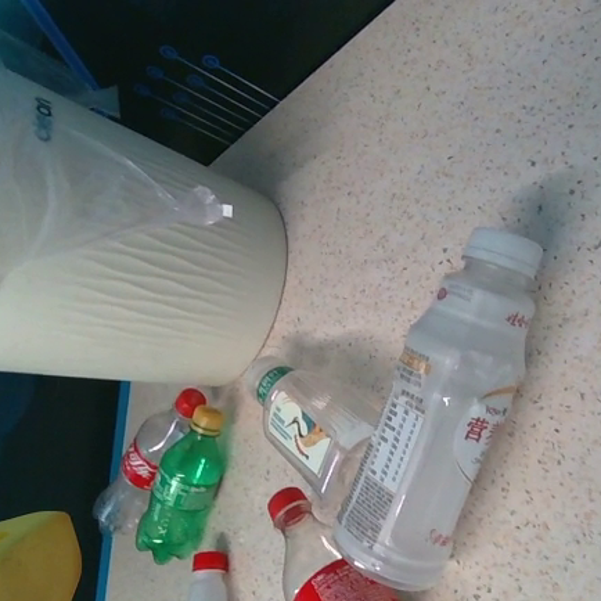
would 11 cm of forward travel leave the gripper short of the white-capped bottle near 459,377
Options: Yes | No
Yes
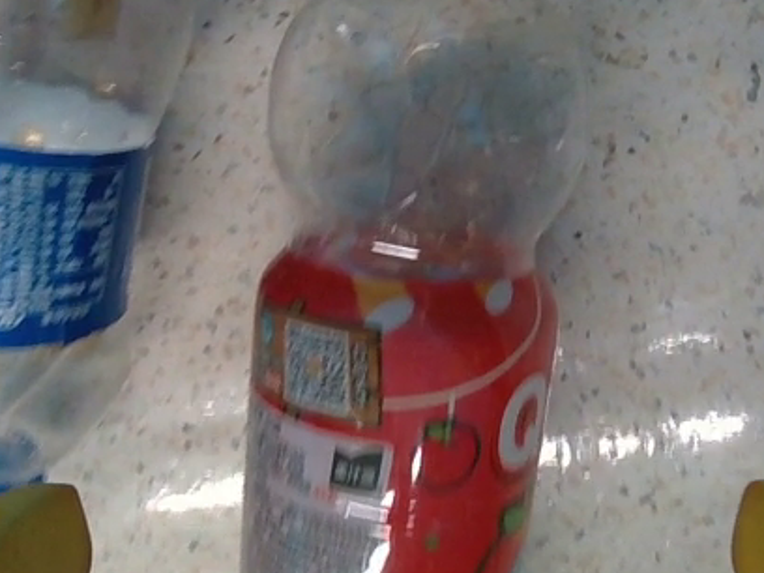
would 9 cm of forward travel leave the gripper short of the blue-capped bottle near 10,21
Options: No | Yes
No
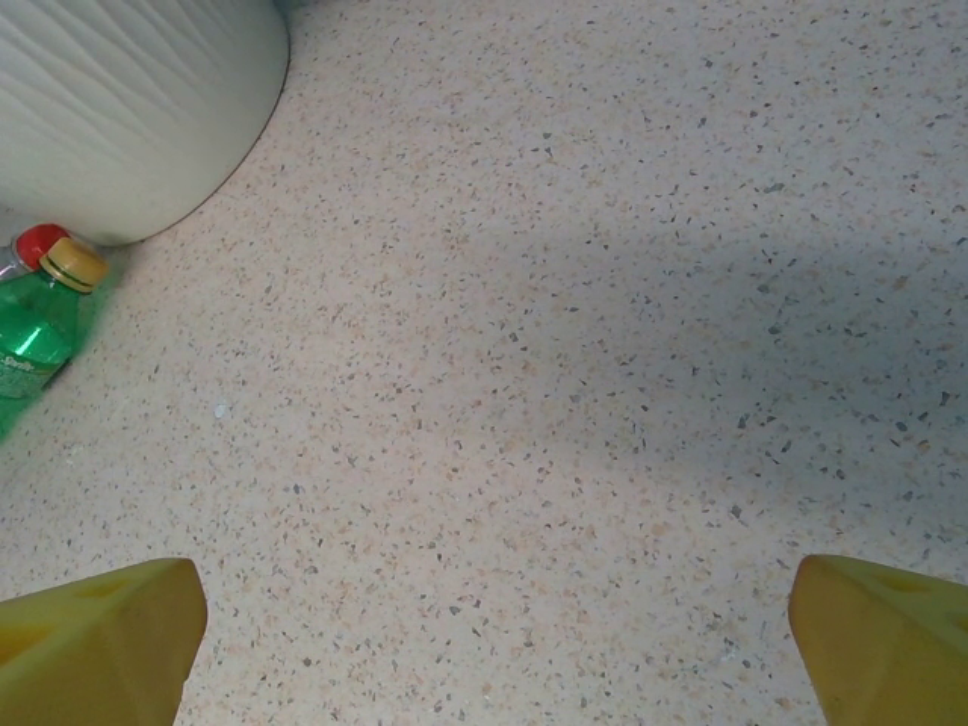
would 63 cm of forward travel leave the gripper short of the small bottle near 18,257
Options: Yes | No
No
